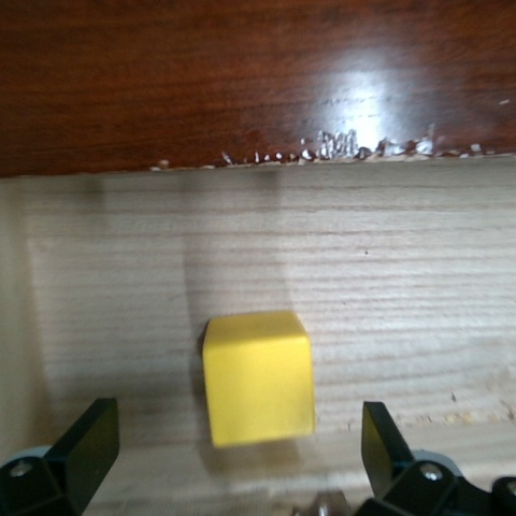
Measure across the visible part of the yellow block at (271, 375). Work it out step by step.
True size: about 4.8 cm
Edges: (206, 383), (312, 371)
Size in the image = sqrt((312 - 206)^2 + (383 - 371)^2) = 107 px
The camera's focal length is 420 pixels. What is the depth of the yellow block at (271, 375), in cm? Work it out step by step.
Distance = focal length * true size / size in the image = 420 * 4.8 / 107 = 18.8 cm
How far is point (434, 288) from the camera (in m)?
0.241
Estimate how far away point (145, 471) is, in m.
0.225
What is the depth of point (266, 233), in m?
0.231
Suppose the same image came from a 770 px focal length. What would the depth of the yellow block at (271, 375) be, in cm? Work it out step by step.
Distance = focal length * true size / size in the image = 770 * 4.8 / 107 = 34.5 cm
